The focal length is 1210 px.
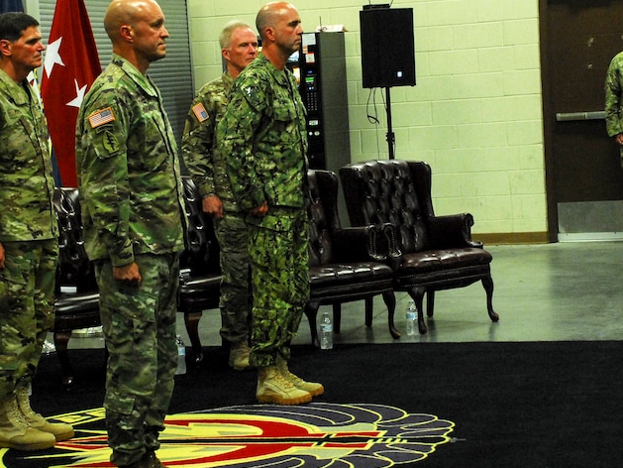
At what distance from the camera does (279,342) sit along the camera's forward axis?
17.4 ft

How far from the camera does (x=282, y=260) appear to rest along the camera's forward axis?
17.1 feet

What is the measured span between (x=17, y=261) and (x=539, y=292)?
4.35m

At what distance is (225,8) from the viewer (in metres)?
11.2

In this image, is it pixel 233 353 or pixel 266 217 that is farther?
pixel 233 353

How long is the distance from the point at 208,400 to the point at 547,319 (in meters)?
2.44

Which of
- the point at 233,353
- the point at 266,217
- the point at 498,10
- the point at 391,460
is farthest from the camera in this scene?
the point at 498,10

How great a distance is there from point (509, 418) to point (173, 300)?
1619mm

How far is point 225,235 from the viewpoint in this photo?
623 cm

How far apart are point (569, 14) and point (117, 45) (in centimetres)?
725

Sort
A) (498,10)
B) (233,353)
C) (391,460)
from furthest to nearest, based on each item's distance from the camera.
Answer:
(498,10) > (233,353) > (391,460)

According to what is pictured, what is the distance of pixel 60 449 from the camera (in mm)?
4811

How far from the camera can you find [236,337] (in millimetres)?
6346

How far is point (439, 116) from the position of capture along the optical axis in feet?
35.5

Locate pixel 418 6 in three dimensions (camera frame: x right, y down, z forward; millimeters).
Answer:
(946, -2013, 10757)

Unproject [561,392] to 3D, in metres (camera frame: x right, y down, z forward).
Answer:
(1.08, 0.69, 5.32)

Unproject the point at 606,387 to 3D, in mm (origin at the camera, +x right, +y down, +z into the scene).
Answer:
(1291, 670, 5373)

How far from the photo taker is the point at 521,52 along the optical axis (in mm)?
10591

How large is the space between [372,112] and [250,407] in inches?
237

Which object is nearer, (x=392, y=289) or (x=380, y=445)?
(x=380, y=445)

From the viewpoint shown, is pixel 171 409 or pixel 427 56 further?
pixel 427 56

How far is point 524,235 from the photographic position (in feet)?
35.4

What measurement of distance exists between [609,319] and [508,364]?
1.28 meters
